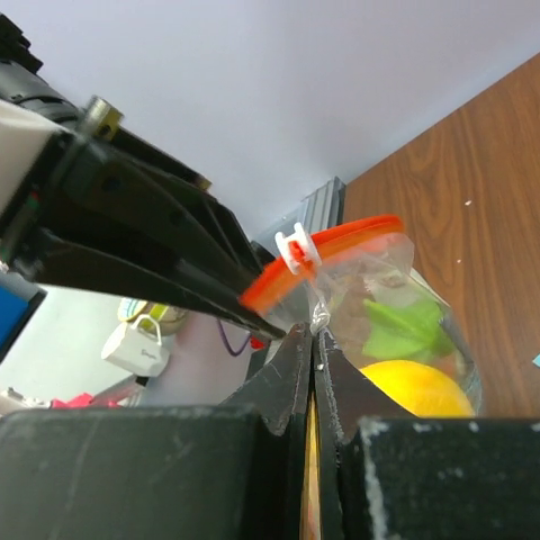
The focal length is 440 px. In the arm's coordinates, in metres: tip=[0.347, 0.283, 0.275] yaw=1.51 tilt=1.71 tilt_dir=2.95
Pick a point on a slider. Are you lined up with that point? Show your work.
Slider: pixel (295, 251)
Going straight down, the gripper lands: right of the picture
Gap right in the picture ≈ 0.009 m (measured parallel to the ground, though from here the point appears left of the landing spot)
Gap up in the picture ≈ 0.019 m
Picture right, in the arm's axes = (cos(yaw), sin(yaw)) = (cos(1.51), sin(1.51)) = (0.061, 0.998)
Picture up, in the arm's axes = (-sin(yaw), cos(yaw)) = (-0.998, 0.061)
Move = gap right × picture right + gap up × picture up = 0.009 × (0.061, 0.998) + 0.019 × (-0.998, 0.061) = (-0.018, 0.010) m
New position = tip + move = (0.347, 0.283) + (-0.018, 0.010) = (0.329, 0.293) m
Distance to move = √((-0.018)² + 0.010²) = 0.021 m
Lined up (within 0.02 m)? 0.021 ≥ 0.02, so no
